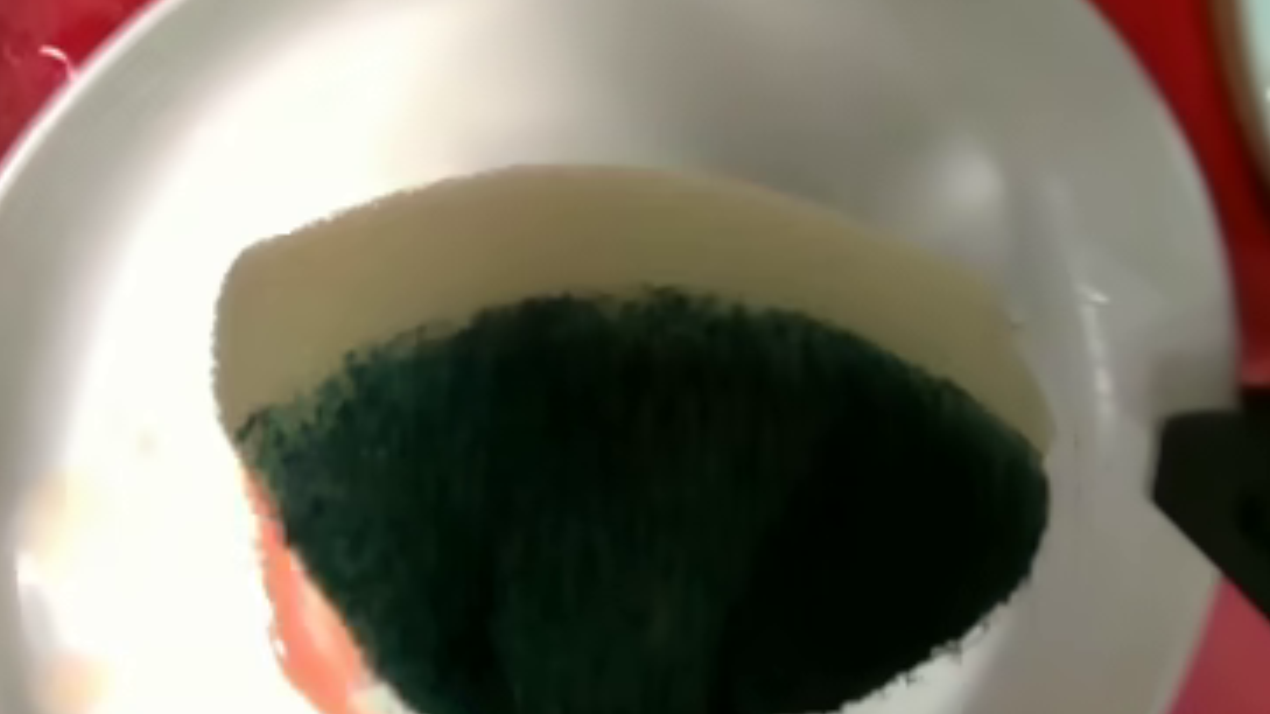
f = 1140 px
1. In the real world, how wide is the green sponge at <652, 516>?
~3.7cm
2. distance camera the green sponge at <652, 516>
~6.8cm
